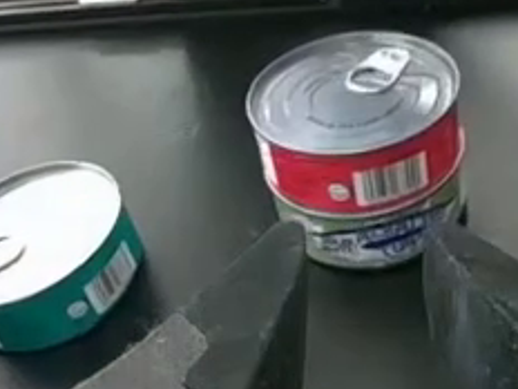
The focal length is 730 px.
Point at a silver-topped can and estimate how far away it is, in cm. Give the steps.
Pixel: (351, 103)
Edge pixels: (254, 126), (457, 119)
Apparent size = sqrt((457 - 254)^2 + (126 - 119)^2) = 203 px
Actual size: about 7.6 cm
Distance = focal length * actual size / apparent size = 730 * 7.6 / 203 = 27.3 cm
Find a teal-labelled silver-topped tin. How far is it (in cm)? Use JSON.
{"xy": [34, 253], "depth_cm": 30.1}
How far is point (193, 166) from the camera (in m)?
0.377
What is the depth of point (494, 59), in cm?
40.1
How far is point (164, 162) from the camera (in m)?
0.384
